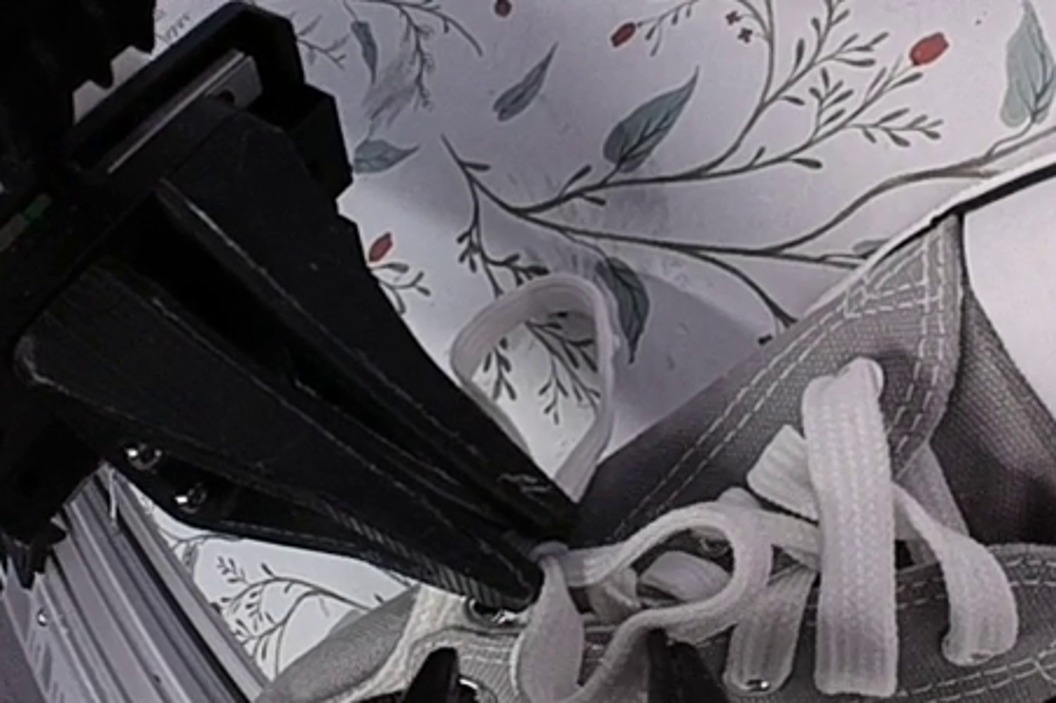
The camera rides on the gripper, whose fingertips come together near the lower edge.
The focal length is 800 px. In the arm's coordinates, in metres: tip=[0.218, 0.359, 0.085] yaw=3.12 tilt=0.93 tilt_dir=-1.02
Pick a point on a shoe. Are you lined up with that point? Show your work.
Shoe: pixel (970, 498)
Spot straight below the gripper: (620, 659)
Offset right in the image ≈ 0.048 m
Offset up in the image ≈ 0.020 m
Image right, in the arm's axes = (cos(yaw), sin(yaw)) = (cos(3.12), sin(3.12)) = (-1.000, 0.022)
Image up, in the arm's axes = (-sin(yaw), cos(yaw)) = (-0.022, -1.000)
Move = offset right × image right + offset up × image up = 0.048 × (-1.000, 0.022) + 0.020 × (-0.022, -1.000) = (-0.048, -0.019) m
Target = tip + move = (0.218, 0.359) + (-0.048, -0.019) = (0.170, 0.340) m
Length of the move = √((-0.048)² + (-0.019)²) = 0.052 m
Lined up (within 0.02 m)? 0.052 ≥ 0.02, so no
